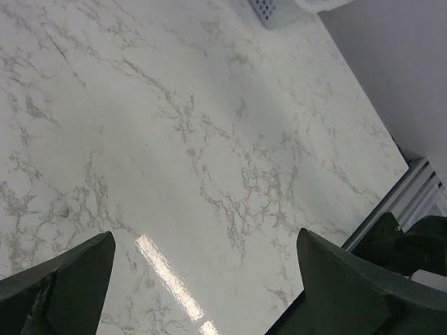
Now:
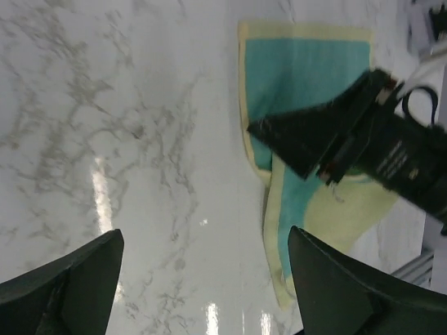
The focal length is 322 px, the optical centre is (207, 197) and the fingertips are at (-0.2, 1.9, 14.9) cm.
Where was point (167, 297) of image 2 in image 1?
[153, 310]
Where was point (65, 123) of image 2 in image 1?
[16, 232]
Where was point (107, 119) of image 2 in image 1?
[42, 216]
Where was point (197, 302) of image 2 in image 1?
[181, 304]
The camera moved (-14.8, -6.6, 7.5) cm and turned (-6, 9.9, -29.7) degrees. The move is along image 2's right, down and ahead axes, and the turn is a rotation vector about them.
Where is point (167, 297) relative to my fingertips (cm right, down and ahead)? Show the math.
Same point in image 1: (153, 310)
Lens distortion: small
Without the rotation = (153, 310) rotated by (6, -9.9, 29.7) degrees = (55, 223)
Parallax in x = 55 - 167 = -112 px
Pixels from centre = 55 - 207 = -152 px
Depth = (focal length * move right - pixels from centre * move ahead) / parallax = (322 * (-14.8) - (-152) * 7.5) / (-112) = (-4765.6 - (-1140)) / (-112) = -3625.6 / (-112) = 32.4 cm
Right of the camera = (x - centre x) * depth / focal length = (167 - 207) * 32.4 / 322 = -4.0 cm
Down from the camera = (y - centre y) * depth / focal length = (297 - 197) * 32.4 / 322 = 10.1 cm
Offset = (right, down, depth) - fingertips = (-4.0, 10.1, 32.4) - (-0.2, 1.9, 14.9) = (-3.8, 8.2, 17.5) cm
Would the fingertips close on that exact spot? no
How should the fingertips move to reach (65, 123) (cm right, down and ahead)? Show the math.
Same point in image 1: (16, 232)
Lens distortion: small
Without the rotation = (16, 232) rotated by (6, -9.9, 29.7) degrees = (-51, 73)
Parallax in x = -51 - 65 = -116 px
Pixels from centre = -51 - 207 = -258 px
Depth = (focal length * move right - pixels from centre * move ahead) / parallax = (322 * (-14.8) - (-258) * 7.5) / (-116) = (-4765.6 - (-1935)) / (-116) = -2830.6 / (-116) = 24.4 cm
Right of the camera = (x - centre x) * depth / focal length = (65 - 207) * 24.4 / 322 = -10.8 cm
Down from the camera = (y - centre y) * depth / focal length = (123 - 197) * 24.4 / 322 = -5.6 cm
Offset = (right, down, depth) - fingertips = (-10.8, -5.6, 24.4) - (-0.2, 1.9, 14.9) = (-10.6, -7.5, 9.5) cm
Would the fingertips close on that exact spot? no
